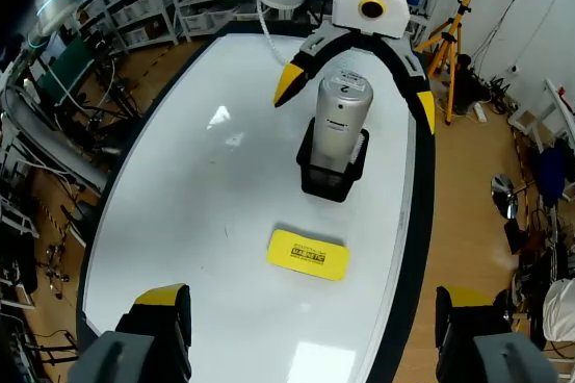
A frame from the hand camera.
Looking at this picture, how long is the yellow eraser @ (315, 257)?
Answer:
108 millimetres
